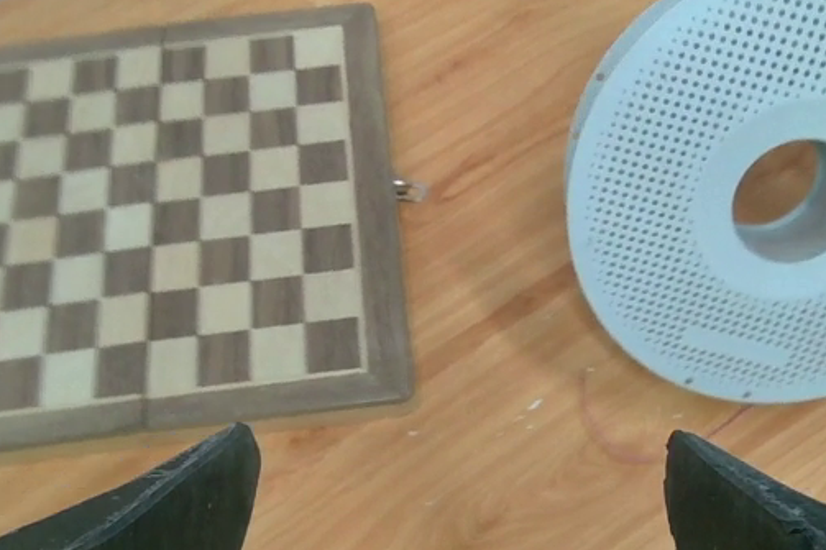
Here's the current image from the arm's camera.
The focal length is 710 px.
**Does the spool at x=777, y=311 lie closer than 0.3 metres to the tips of the claw?
A: Yes B: No**
A

**Find the left/right offset of the chessboard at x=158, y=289 relative to the tips of the gripper.
A: left 0.174 metres B: right 0.174 metres**
A

**how far do the fingers have to go forward to get to the chessboard
A: 0.065 metres B: 0.205 metres C: 0.116 metres D: 0.037 metres**
B

